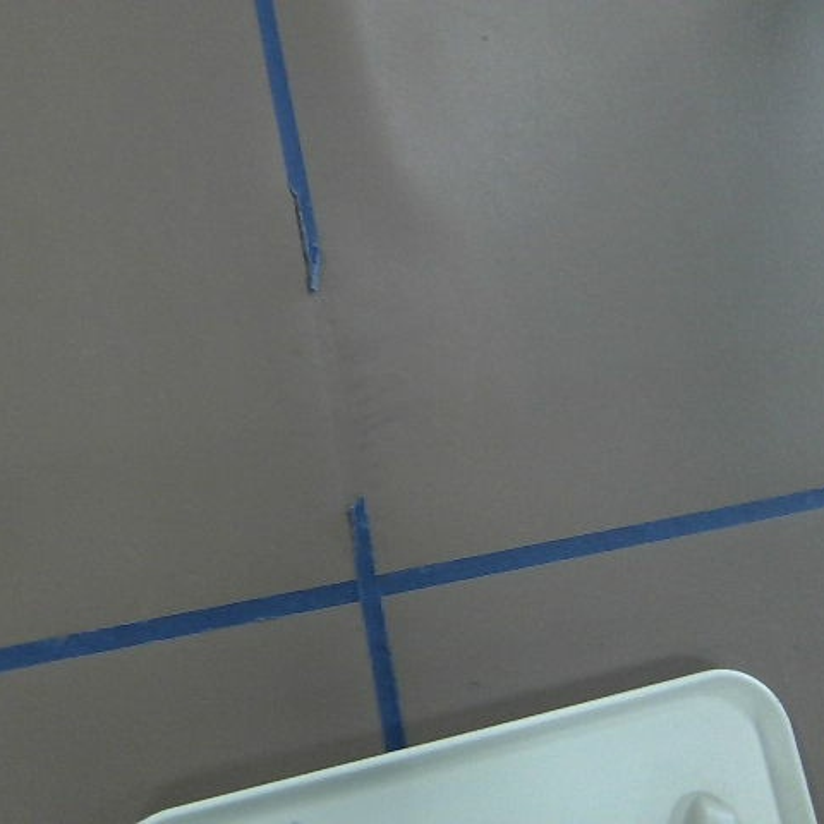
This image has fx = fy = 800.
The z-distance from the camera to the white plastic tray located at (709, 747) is three hundred sixty-eight millimetres.
